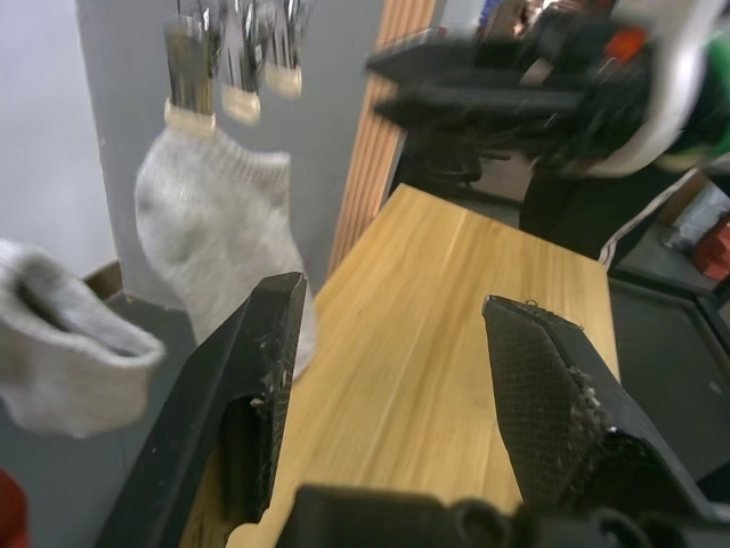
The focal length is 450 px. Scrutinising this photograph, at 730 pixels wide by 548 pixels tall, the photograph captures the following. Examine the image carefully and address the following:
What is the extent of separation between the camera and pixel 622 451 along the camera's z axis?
6.0cm

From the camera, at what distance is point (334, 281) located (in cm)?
49.1

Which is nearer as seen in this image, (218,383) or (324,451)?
(218,383)

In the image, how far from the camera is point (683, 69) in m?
0.144

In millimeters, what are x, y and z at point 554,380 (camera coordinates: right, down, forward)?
(31, 17, 71)

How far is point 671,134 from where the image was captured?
5.90 inches

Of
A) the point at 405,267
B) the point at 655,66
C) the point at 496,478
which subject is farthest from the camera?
the point at 405,267

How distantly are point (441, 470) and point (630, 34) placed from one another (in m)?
0.289

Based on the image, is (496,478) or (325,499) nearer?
(325,499)

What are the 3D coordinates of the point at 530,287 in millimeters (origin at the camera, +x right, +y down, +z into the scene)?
(194, 16, 516)

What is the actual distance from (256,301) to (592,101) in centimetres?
13.7

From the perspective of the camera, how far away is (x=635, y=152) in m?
0.157

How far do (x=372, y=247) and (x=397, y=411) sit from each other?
236mm

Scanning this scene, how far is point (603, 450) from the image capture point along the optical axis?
0.060 m

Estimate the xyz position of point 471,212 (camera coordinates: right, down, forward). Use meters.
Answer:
(0.156, -0.086, 0.642)

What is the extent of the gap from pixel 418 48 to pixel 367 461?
275mm

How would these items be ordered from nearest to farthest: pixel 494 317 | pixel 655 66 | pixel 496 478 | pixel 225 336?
pixel 225 336, pixel 494 317, pixel 655 66, pixel 496 478

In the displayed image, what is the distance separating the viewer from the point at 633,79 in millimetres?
150

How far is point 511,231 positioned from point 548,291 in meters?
0.126

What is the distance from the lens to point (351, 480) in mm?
317

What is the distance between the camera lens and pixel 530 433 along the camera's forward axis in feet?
0.251

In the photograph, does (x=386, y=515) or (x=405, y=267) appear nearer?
(x=386, y=515)
